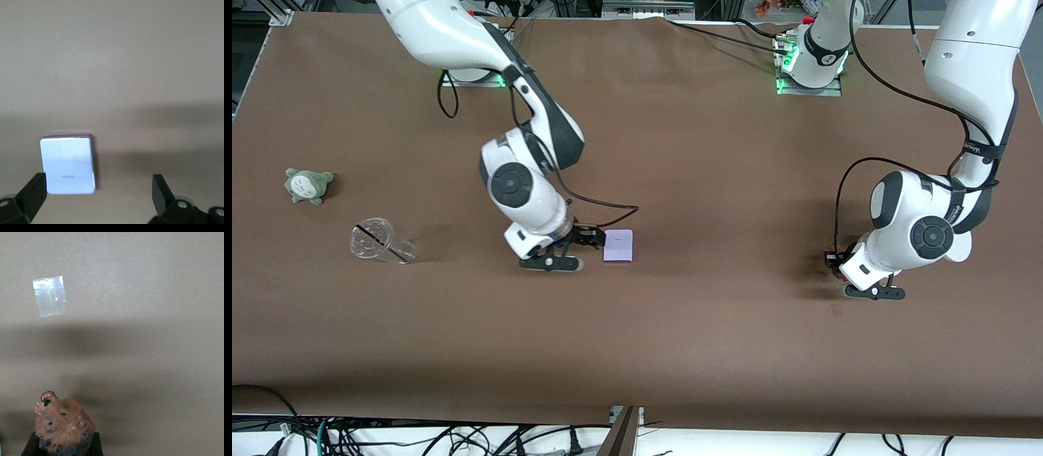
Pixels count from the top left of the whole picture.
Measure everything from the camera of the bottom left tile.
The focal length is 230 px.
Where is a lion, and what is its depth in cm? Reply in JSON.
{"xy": [63, 432], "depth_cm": 13.7}
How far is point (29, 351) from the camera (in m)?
0.195
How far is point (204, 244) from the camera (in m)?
0.174
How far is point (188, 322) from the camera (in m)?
0.187
